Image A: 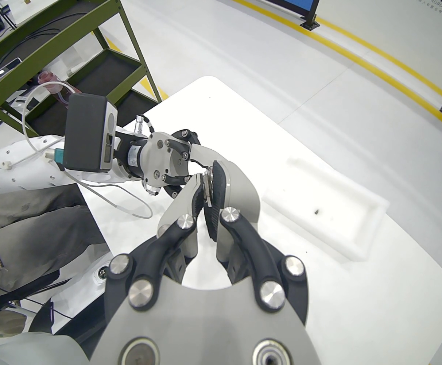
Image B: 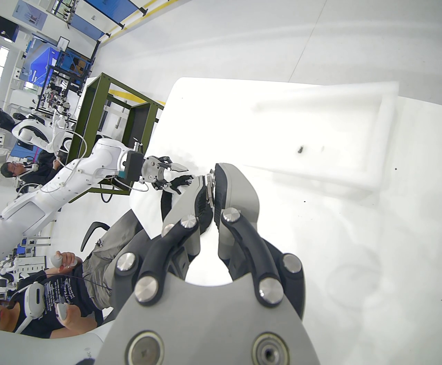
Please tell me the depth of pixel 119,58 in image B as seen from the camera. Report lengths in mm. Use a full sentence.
The camera is separated from pixel 119,58 in image B by 3644 mm.
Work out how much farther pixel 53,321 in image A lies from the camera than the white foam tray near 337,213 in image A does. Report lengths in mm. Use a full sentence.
The depth gap between the white foam tray near 337,213 in image A and the farther pixel 53,321 in image A is 158 mm.
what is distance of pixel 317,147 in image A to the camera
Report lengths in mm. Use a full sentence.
The distance between the lens and pixel 317,147 in image A is 1236 mm.
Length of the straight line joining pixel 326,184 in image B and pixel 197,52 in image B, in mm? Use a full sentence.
The segment joining pixel 326,184 in image B and pixel 197,52 in image B has a length of 2015 mm.
